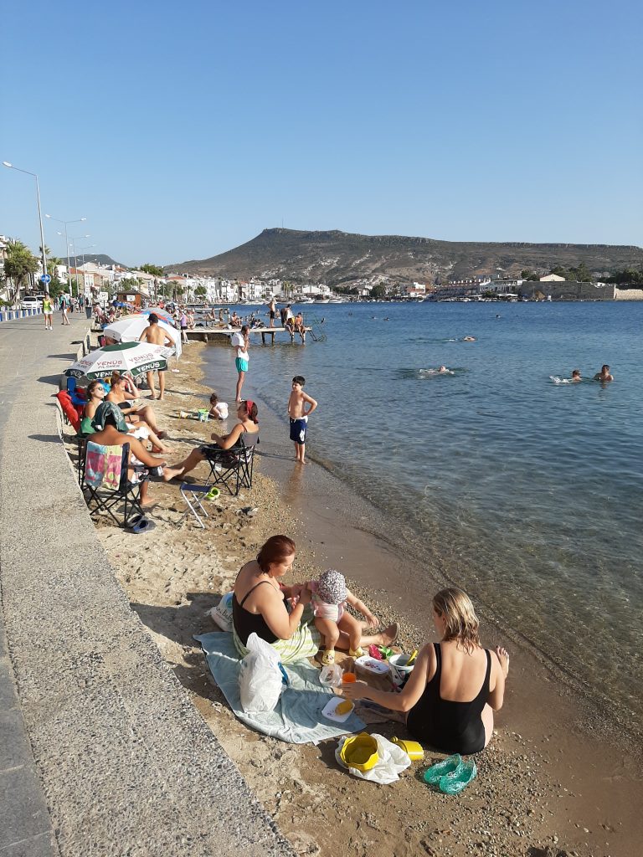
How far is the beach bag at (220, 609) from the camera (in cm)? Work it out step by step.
Edge pixels: (229, 592), (228, 632)
Physical size ≈ 33.0 cm
Size in pixels = √((229 - 228)² + (632 - 592)²) = 40 px
Focal length ≈ 580 px
Depth = focal length · physical size / size in pixels = 580 · 33.0 / 40 = 478.5 cm
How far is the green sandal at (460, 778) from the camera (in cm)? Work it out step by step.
Edge pixels: (470, 760), (446, 795)
Physical size ≈ 25.5 cm
Size in pixels = √((470 - 446)² + (795 - 760)²) = 42 px
Depth = focal length · physical size / size in pixels = 580 · 25.5 / 42 = 352.1 cm
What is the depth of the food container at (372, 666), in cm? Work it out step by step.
Edge pixels: (354, 661), (389, 668)
Physical size ≈ 27.3 cm
Size in pixels = √((389 - 354)² + (668 - 661)²) = 36 px
Depth = focal length · physical size / size in pixels = 580 · 27.3 / 36 = 439.8 cm
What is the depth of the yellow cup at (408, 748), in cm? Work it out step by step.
Edge pixels: (393, 737), (418, 760)
Physical size ≈ 21.8 cm
Size in pixels = √((418 - 393)² + (760 - 737)²) = 34 px
Depth = focal length · physical size / size in pixels = 580 · 21.8 / 34 = 371.9 cm
